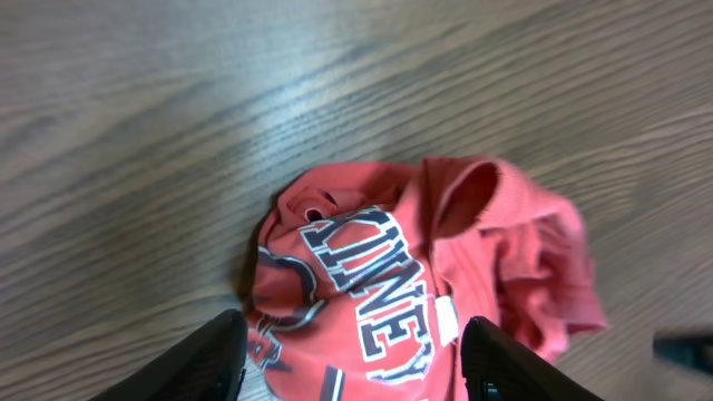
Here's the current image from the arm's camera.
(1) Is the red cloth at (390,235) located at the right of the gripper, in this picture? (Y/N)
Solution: Y
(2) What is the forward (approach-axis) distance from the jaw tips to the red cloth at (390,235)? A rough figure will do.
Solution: Still 4 inches.
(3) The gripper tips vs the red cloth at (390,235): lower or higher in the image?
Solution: The gripper tips are lower in the image.
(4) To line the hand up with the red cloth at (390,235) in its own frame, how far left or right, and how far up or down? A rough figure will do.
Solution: Move the gripper 1 inch right and 1 inch down.
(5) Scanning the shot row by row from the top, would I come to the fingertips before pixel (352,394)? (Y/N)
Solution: Y.
